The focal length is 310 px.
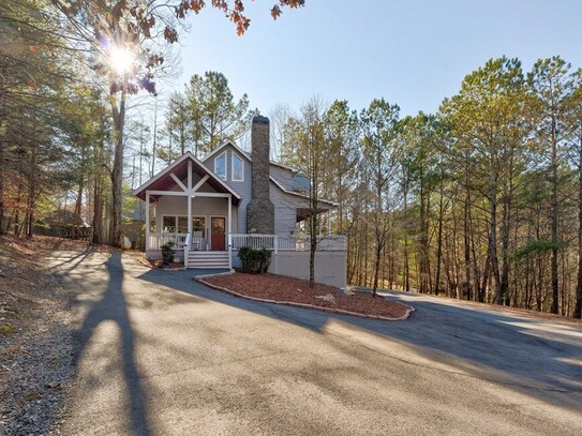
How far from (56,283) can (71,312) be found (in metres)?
3.64

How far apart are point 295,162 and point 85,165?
1009 cm

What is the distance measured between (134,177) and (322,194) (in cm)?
2781

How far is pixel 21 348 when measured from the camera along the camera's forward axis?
3.97 m

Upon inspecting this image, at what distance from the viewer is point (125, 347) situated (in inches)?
172

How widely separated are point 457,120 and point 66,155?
20539 millimetres

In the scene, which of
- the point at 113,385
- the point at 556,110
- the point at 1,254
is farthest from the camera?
the point at 556,110

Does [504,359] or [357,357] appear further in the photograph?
[504,359]

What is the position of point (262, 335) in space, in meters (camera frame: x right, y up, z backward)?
(-0.52, -2.09, -5.50)

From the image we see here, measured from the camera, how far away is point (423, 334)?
750cm

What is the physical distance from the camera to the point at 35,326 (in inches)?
195

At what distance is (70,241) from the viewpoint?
23.5 metres

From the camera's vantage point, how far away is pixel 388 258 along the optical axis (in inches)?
1224

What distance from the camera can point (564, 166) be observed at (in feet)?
55.6

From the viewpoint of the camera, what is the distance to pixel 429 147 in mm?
21947

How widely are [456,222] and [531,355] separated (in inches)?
793

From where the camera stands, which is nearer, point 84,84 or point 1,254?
point 84,84

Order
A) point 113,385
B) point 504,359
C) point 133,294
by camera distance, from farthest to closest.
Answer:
point 133,294 → point 504,359 → point 113,385

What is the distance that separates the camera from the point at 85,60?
222 inches

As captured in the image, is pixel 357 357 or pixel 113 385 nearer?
pixel 113 385

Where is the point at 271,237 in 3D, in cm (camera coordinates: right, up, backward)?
(-94, -92, -1472)

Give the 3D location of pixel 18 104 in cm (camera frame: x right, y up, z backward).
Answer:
(-784, 326, -866)

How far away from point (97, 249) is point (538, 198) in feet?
84.6
